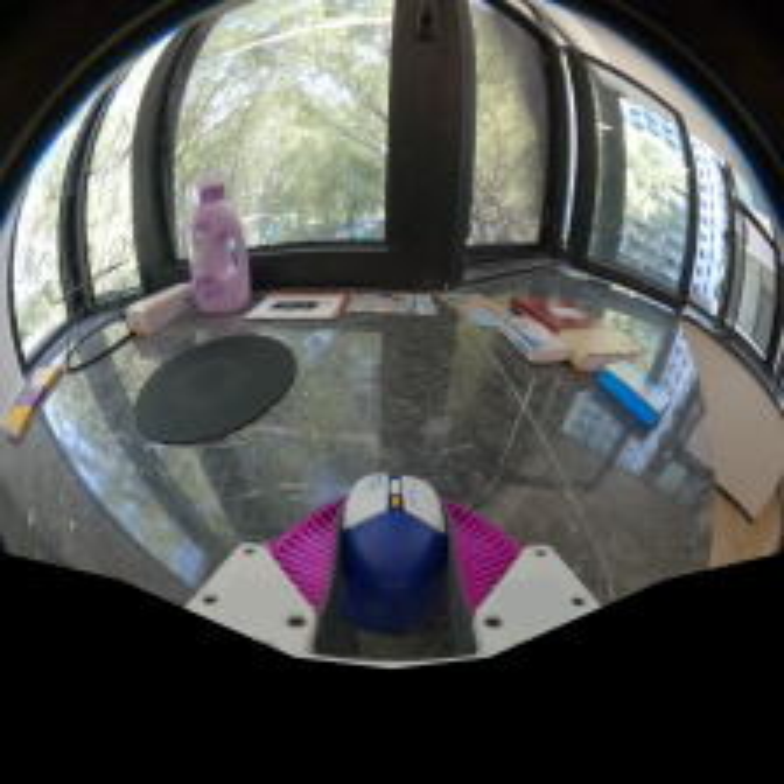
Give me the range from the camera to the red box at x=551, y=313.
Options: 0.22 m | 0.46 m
0.46 m

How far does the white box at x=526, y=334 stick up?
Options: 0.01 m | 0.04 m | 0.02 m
0.02 m

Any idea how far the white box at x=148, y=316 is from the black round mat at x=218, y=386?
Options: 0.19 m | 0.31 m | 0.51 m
0.31 m

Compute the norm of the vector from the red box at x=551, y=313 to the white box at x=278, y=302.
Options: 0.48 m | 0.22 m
0.48 m

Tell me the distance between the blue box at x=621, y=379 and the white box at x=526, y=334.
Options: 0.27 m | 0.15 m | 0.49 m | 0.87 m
0.15 m

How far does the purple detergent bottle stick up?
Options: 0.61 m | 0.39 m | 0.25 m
0.25 m

